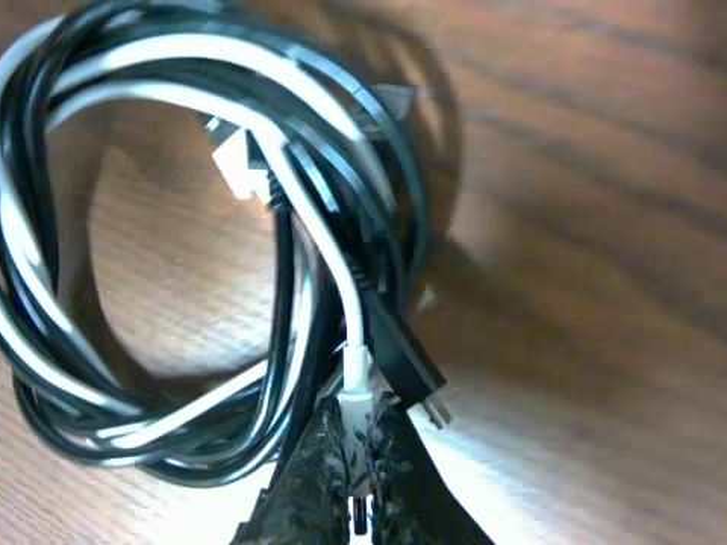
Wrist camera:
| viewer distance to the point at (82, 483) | 147mm |
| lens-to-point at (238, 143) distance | 119mm |
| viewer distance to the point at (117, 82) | 111mm |
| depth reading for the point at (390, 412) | 85mm |
